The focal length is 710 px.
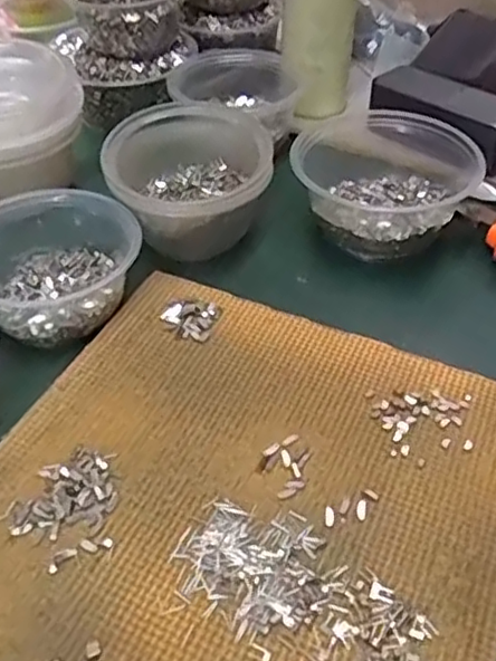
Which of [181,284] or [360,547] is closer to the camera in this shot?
[360,547]

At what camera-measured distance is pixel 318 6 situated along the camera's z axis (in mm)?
580

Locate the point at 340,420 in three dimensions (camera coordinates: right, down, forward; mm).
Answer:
(52, 50, 397)

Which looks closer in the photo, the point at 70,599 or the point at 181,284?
the point at 70,599

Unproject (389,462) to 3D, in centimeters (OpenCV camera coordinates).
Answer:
(7.5, 6.9, 37.6)

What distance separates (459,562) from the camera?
1.107 feet

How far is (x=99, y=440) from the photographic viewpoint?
0.39 metres

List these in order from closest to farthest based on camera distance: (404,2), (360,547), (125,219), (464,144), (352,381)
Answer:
(360,547) → (352,381) → (125,219) → (464,144) → (404,2)

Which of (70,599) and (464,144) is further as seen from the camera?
(464,144)

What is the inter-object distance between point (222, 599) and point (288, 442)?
0.291ft

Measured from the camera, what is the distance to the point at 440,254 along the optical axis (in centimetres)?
51.7

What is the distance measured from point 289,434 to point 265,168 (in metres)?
0.19

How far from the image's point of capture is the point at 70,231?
0.49 meters

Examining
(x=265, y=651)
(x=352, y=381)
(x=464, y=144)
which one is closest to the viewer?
(x=265, y=651)

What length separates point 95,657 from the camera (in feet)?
1.03

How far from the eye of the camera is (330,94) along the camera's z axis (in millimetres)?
628

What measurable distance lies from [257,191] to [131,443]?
0.19 metres

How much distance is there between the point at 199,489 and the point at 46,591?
0.274 ft

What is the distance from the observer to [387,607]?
1.052ft

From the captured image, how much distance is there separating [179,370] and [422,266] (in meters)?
0.21

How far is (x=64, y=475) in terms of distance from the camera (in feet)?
1.22

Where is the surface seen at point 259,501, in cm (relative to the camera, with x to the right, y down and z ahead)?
(0.6, 8.5, 36.3)

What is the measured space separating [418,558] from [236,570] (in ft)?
0.28
